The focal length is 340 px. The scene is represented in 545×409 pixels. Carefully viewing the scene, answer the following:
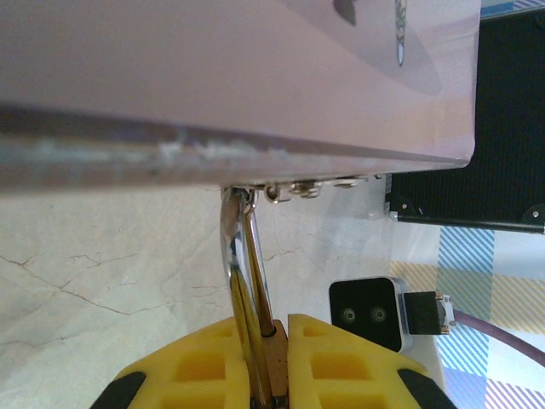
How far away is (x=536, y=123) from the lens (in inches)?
16.90

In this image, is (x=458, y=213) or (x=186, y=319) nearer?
(x=186, y=319)

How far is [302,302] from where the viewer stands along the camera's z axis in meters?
0.28

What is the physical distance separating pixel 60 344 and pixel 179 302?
0.05m

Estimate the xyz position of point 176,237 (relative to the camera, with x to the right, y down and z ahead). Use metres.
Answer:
(-0.041, 0.014, 0.150)

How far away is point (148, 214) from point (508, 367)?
0.67 meters

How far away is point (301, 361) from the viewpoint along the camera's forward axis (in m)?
0.07

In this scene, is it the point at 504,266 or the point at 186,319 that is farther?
the point at 504,266

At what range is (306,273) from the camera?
27.9cm

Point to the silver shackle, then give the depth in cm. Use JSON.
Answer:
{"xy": [241, 256], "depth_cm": 7.1}

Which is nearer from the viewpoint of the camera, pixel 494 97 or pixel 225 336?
pixel 225 336

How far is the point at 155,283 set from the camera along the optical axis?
0.14 meters

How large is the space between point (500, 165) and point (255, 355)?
1.645 feet

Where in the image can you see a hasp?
(294, 189)

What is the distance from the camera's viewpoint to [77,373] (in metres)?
0.11

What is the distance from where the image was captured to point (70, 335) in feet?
0.36

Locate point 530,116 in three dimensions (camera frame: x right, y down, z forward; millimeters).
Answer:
(344, -117, 432)

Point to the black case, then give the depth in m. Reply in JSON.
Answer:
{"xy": [511, 111], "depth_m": 0.444}

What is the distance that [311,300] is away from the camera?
29.1 centimetres

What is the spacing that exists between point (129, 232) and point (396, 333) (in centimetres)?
14.5
